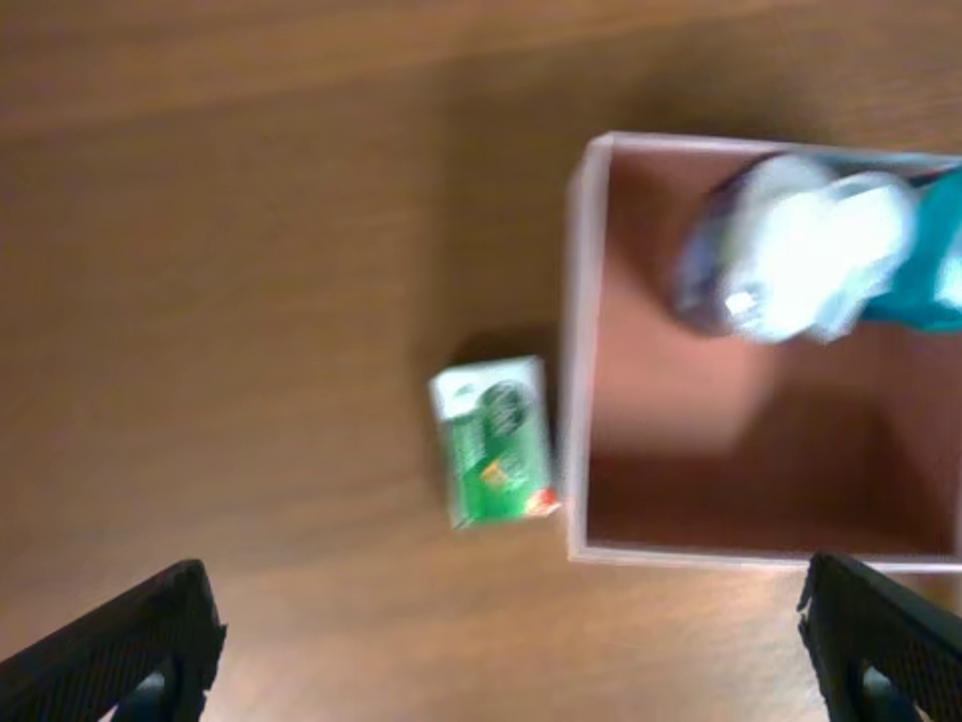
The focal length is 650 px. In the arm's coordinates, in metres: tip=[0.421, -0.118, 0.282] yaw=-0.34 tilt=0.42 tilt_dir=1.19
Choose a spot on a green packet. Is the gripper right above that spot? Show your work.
Green packet: pixel (488, 394)
Spot straight below the gripper: (509, 408)
Error right in the image ≈ -0.012 m
Error up in the image ≈ 0.008 m
Image right, in the arm's axes = (cos(yaw), sin(yaw)) = (cos(-0.34), sin(-0.34)) = (0.943, -0.333)
Image up, in the arm's axes = (-sin(yaw), cos(yaw)) = (0.333, 0.943)
Move = error right * image right + error up * image up = -0.012 * (0.943, -0.333) + 0.008 * (0.333, 0.943) = (-0.009, 0.012) m
New position = tip + move = (0.421, -0.118) + (-0.009, 0.012) = (0.412, -0.106) m
Distance to move = sqrt((-0.009)^2 + 0.012^2) = 0.015 m
Lined up (within 0.02 m)? 0.015 < 0.02, so yes
